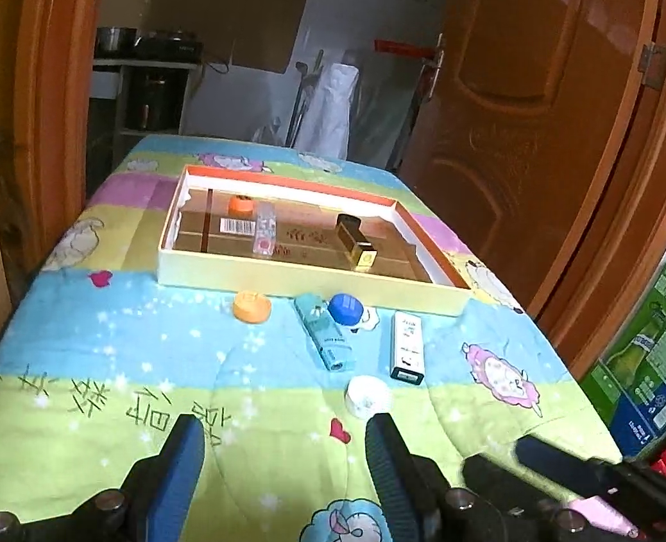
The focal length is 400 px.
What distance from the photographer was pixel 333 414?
244 mm

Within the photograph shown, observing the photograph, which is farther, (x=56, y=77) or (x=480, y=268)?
(x=480, y=268)

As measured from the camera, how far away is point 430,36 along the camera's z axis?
2.229m

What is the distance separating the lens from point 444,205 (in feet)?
3.765

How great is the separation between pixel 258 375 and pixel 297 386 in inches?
1.08

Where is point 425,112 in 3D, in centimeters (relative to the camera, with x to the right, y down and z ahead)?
(33.8, -57.4, 131.4)

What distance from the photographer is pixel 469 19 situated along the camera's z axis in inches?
40.87

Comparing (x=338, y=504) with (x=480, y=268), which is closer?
(x=338, y=504)

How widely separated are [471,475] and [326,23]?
8.105ft

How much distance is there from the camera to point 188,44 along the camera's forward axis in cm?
150.2

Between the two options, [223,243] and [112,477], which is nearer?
[112,477]

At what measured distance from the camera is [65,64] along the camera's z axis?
0.870ft

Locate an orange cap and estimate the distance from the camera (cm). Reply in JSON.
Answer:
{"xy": [239, 204], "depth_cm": 45.6}

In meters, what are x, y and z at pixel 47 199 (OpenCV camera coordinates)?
(-0.263, -0.077, 0.296)

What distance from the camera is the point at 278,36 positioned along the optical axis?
6.620 feet

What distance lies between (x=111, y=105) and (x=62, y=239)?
5.472ft

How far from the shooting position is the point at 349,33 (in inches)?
83.17

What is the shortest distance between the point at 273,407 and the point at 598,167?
734 millimetres
